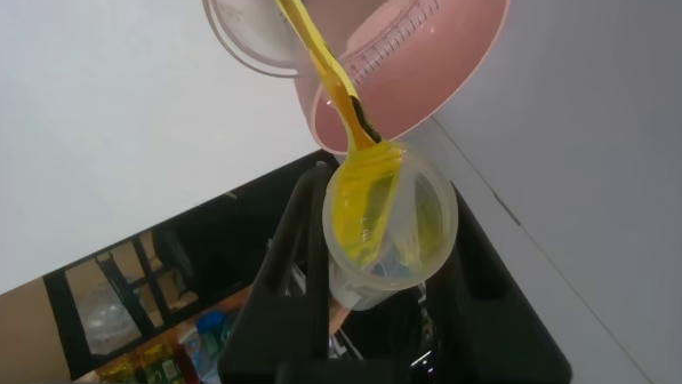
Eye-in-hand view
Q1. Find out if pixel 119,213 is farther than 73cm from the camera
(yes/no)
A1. No.

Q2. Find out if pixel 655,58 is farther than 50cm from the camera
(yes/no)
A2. No.

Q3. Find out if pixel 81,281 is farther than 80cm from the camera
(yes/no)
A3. Yes.

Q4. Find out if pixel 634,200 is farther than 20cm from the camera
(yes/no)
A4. Yes.

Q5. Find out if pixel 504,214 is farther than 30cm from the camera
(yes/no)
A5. Yes.

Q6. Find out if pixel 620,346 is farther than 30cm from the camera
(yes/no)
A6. Yes.

